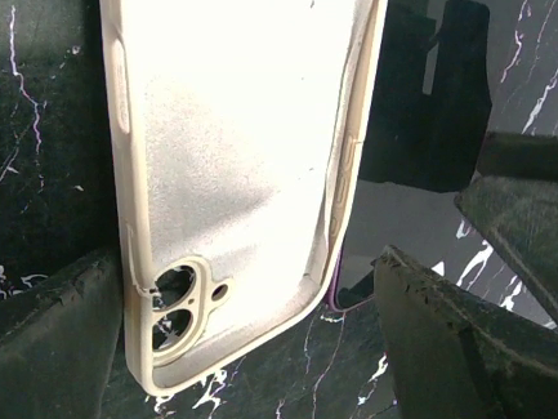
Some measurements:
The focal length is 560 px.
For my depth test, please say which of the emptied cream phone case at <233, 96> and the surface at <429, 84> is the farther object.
the surface at <429, 84>

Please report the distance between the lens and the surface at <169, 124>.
125 millimetres

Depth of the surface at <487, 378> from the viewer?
82 millimetres

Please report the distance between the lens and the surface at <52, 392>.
101 millimetres

